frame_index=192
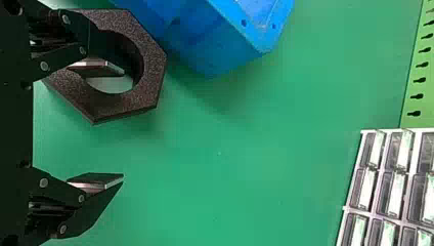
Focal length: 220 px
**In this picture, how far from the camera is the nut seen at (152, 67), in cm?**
19.1 cm

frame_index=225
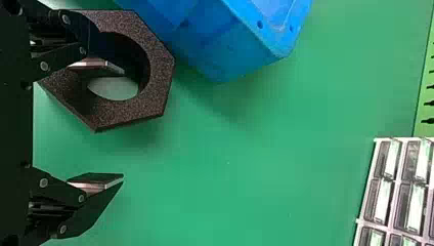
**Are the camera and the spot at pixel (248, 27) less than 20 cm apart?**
yes

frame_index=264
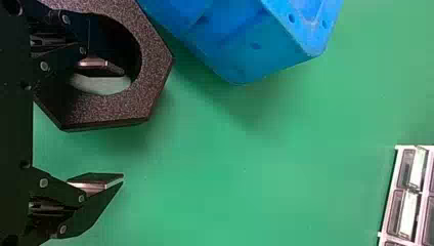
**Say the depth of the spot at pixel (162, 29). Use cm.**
20.6 cm

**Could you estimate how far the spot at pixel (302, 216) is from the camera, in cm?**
27.9 cm

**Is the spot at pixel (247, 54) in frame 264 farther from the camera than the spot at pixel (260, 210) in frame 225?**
no

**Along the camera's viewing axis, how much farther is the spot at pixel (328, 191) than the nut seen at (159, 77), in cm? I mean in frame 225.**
17.9 cm

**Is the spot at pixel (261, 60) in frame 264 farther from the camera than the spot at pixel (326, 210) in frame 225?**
no

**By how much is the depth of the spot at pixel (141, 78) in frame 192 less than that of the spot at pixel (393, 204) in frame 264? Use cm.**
17.0 cm

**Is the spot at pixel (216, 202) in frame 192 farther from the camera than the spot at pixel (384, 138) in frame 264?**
no

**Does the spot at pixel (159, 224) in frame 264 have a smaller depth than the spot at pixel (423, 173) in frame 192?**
yes

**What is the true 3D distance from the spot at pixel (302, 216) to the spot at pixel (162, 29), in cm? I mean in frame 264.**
27.1 cm

